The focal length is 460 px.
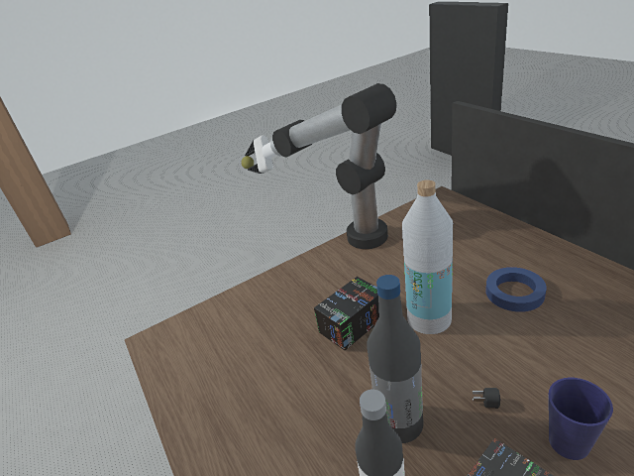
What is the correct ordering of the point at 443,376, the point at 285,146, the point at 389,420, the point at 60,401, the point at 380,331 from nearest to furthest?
the point at 380,331 → the point at 389,420 → the point at 443,376 → the point at 285,146 → the point at 60,401

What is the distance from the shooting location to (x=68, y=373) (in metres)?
2.11

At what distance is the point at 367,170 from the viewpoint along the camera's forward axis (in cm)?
106.9

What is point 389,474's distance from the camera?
0.57 meters

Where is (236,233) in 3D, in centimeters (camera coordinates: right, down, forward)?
(-51.4, -2.8, 292.1)

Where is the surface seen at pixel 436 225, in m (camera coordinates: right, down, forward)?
(0.202, -0.021, 0.779)

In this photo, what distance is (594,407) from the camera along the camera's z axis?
0.66 meters

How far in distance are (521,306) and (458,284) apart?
14.4cm

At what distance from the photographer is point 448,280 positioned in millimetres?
847

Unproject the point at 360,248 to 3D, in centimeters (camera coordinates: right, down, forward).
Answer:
(11.0, 2.7, 117.7)

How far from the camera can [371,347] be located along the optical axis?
2.116 ft

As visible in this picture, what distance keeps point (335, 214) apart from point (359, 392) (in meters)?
2.15

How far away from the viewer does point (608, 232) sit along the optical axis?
1.04 m

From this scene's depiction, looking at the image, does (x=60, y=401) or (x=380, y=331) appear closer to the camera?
(x=380, y=331)

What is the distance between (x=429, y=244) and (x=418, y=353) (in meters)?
0.22

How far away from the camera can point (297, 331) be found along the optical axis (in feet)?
3.18

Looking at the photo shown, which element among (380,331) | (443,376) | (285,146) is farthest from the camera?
(285,146)

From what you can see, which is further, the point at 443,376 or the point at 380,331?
the point at 443,376

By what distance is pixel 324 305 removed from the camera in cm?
91.8

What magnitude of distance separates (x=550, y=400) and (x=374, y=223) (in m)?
0.61

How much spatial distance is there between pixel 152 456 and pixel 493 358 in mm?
1394

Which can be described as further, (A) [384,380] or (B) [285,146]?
(B) [285,146]

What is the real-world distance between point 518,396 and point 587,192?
539 mm
